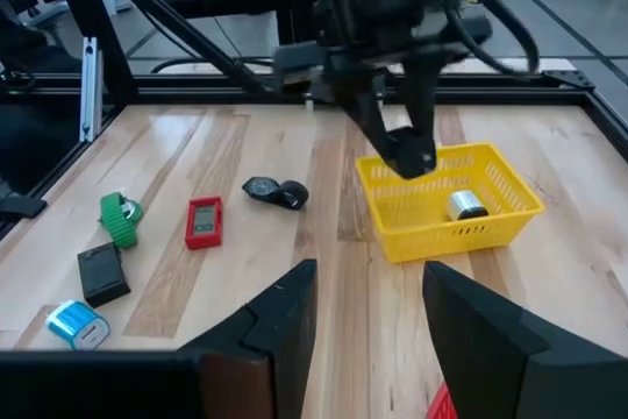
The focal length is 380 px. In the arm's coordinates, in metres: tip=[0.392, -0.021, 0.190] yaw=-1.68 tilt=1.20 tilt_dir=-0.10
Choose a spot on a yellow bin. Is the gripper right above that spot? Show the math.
Yellow bin: pixel (451, 204)
Spot straight below the gripper: below the image
Error right in the image ≈ 0.109 m
Error up in the image ≈ 0.229 m
Image right, in the arm's axes = (cos(yaw), sin(yaw)) = (cos(-1.68), sin(-1.68)) = (-0.109, -0.994)
Image up, in the arm's axes = (-sin(yaw), cos(yaw)) = (0.994, -0.109)
Move = error right × image right + error up × image up = 0.109 × (-0.109, -0.994) + 0.229 × (0.994, -0.109) = (0.216, -0.133) m
Target = tip + move = (0.392, -0.021) + (0.216, -0.133) = (0.608, -0.154) m
Distance to move = √(0.216² + (-0.133)²) = 0.254 m
Lined up (within 0.02 m)? 0.254 ≥ 0.02, so no
